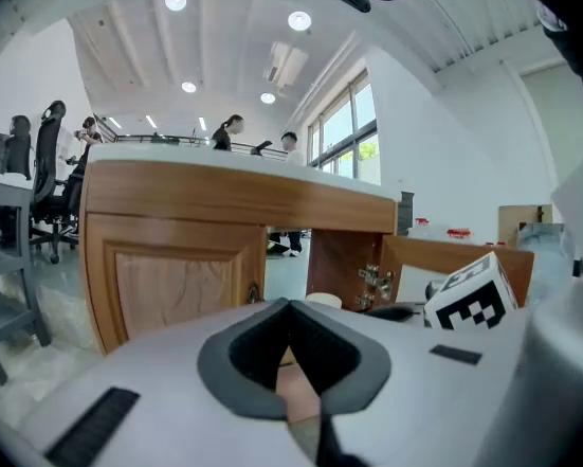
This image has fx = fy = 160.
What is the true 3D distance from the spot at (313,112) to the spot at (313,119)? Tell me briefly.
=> Straight line: 36 cm.
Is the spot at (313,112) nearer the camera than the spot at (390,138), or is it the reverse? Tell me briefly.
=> It's the spot at (390,138).
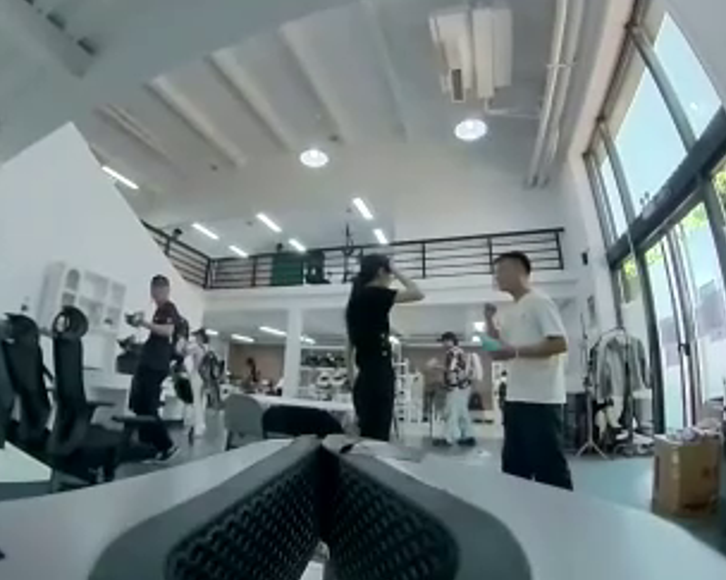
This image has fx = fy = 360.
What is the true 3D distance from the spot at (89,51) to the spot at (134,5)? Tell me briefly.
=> Straight line: 49 cm.
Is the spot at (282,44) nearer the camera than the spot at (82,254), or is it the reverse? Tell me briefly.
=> It's the spot at (82,254).
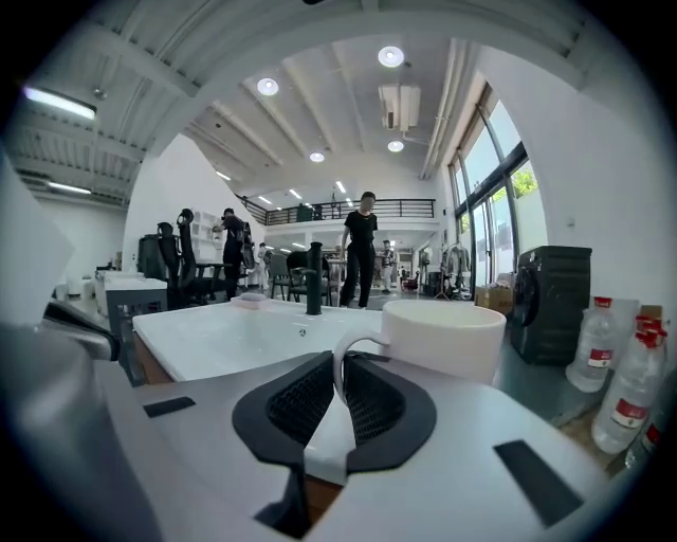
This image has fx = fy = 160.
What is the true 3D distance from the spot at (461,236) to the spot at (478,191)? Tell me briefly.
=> Straight line: 150 cm.
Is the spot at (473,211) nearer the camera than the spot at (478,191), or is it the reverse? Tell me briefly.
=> It's the spot at (478,191).
